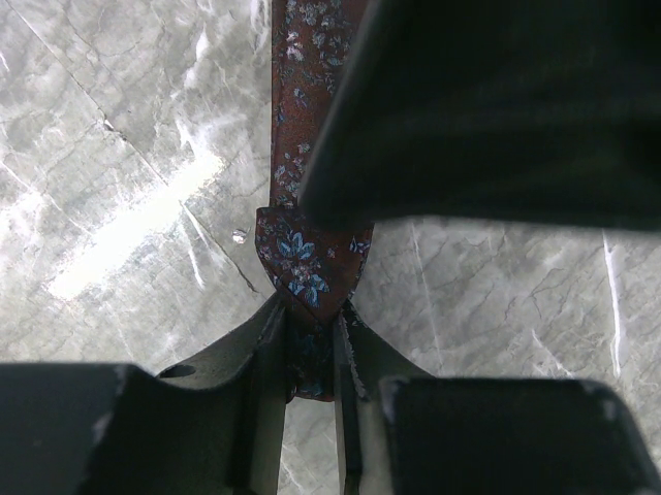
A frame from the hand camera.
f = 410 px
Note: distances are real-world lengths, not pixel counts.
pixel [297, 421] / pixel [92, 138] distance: 13.1 centimetres.
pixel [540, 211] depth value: 7.4 centimetres.
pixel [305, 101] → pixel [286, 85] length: 0.8 centimetres.
